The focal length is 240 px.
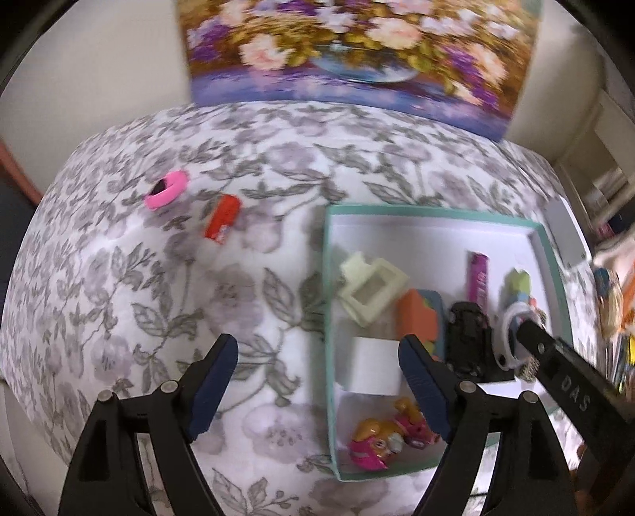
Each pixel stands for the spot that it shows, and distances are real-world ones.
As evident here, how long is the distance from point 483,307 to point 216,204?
0.301 metres

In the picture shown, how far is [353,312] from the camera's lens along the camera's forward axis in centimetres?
19.0

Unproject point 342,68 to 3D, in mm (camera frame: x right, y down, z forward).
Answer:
(40, -317, 279)

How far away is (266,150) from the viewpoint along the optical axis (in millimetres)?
283

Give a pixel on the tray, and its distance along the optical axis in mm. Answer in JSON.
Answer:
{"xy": [328, 302], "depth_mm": 183}

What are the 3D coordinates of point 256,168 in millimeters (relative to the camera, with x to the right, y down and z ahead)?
(-72, -126, 268)

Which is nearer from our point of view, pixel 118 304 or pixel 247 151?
pixel 118 304

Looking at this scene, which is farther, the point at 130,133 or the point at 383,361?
the point at 130,133

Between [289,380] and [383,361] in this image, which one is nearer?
[383,361]

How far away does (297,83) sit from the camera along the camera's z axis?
1.015ft

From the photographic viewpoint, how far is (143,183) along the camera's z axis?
27.4 cm

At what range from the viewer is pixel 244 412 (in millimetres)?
174

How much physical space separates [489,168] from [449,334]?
286 millimetres

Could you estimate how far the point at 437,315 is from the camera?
0.182m

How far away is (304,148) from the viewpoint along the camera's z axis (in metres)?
0.267

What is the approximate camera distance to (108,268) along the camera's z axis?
0.223m

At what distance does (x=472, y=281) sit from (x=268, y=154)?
26.6 centimetres

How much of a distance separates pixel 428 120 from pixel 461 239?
241 millimetres
